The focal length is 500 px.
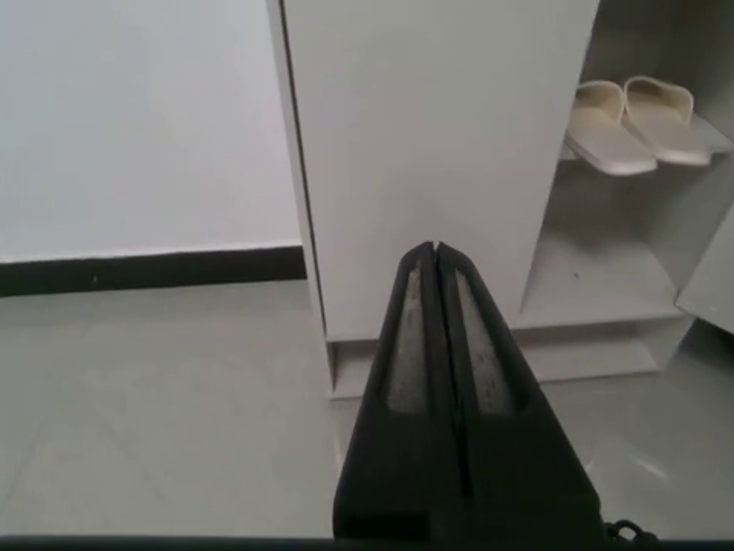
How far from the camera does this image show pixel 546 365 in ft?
2.411

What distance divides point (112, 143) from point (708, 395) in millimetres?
945

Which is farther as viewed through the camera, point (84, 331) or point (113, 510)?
point (84, 331)

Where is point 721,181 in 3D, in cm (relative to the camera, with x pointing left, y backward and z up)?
(-41.9, -57.0, 11.1)

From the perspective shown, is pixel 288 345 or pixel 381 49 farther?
pixel 288 345

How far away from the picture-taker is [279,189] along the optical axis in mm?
791

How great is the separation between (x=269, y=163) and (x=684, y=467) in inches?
28.36

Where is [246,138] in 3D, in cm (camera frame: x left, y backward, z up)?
(17.1, -73.3, 19.6)

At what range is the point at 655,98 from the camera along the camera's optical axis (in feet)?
1.893

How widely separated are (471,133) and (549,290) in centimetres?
32.0

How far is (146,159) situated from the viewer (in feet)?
2.451

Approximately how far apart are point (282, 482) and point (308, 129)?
17.84 inches

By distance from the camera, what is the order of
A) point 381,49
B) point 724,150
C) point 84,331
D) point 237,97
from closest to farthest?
point 381,49 → point 724,150 → point 237,97 → point 84,331

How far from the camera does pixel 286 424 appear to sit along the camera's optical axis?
70.9 cm

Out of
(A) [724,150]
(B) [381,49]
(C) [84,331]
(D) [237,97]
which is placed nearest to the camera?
(B) [381,49]

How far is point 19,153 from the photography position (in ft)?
2.399

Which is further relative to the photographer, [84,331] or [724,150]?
[84,331]

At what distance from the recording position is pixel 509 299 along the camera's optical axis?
595 millimetres

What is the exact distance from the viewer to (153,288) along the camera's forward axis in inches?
35.26

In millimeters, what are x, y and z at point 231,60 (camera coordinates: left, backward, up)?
(173, -661, 277)

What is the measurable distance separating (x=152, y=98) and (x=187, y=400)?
16.58 inches

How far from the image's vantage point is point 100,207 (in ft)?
2.612

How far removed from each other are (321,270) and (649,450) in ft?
1.686
